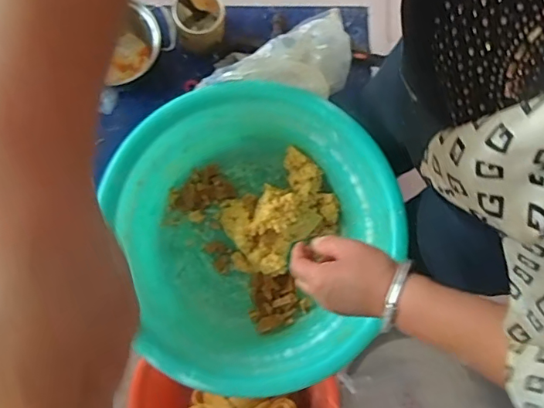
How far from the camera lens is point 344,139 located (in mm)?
766

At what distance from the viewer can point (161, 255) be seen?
0.84 metres

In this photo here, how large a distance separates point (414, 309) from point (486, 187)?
231 mm

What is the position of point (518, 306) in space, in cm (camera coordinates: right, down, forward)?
(14.6, 6.1, 30.5)

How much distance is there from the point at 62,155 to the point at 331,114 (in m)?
0.61

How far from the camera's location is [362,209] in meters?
0.80

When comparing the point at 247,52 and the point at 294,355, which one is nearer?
the point at 294,355

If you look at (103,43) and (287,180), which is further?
(287,180)

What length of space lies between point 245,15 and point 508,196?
0.77 meters

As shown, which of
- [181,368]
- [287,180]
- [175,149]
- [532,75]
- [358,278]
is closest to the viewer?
[532,75]

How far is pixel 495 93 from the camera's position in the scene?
0.23m

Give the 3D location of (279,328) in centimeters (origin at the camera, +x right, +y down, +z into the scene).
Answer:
(1.2, 20.7, 84.2)

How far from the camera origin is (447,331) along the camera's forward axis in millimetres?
428

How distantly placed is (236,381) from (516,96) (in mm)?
566

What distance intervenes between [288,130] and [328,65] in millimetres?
134

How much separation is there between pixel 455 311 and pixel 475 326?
0.76 inches

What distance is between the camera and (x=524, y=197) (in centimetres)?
23.0

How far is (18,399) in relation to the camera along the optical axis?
15.9cm

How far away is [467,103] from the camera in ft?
0.79

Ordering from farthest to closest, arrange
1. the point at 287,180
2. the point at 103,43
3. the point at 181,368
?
the point at 287,180
the point at 181,368
the point at 103,43

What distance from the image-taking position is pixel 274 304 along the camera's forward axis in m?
0.84

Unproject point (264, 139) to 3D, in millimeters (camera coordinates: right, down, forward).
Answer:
(-13, -108, 841)
